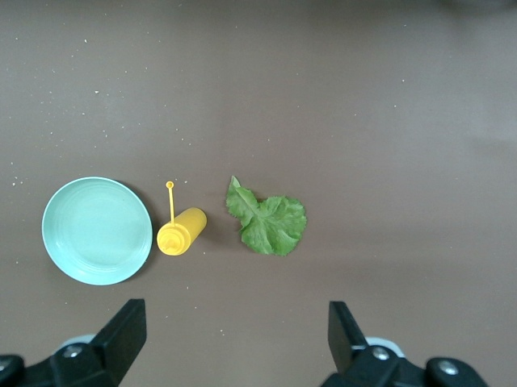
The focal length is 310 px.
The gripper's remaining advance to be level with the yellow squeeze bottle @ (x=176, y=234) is 264 millimetres.
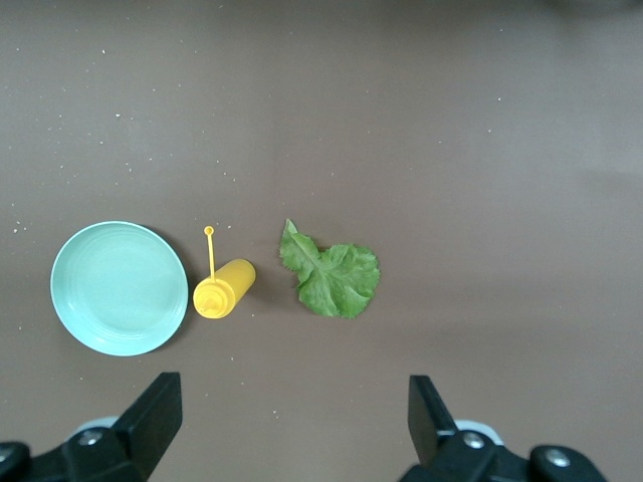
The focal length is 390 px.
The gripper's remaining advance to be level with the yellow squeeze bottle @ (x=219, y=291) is 264 millimetres.
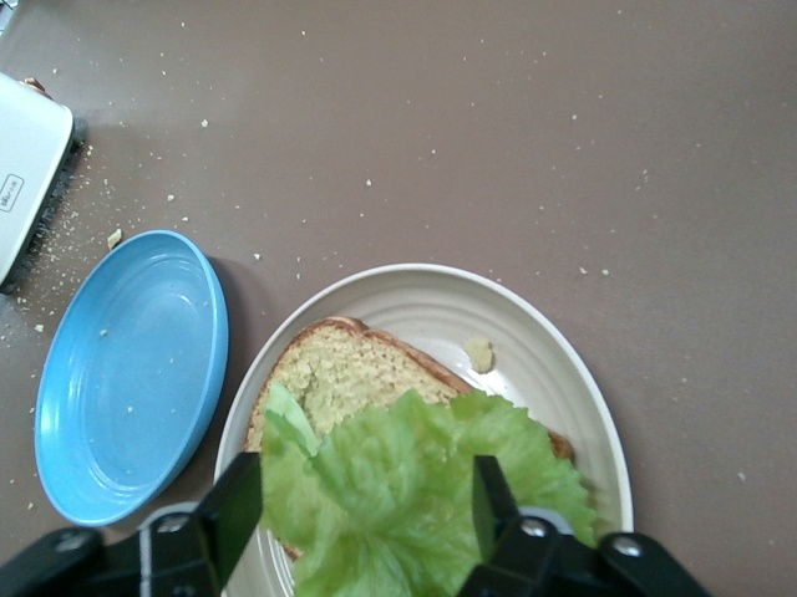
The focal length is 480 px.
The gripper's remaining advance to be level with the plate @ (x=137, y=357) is 194 millimetres.
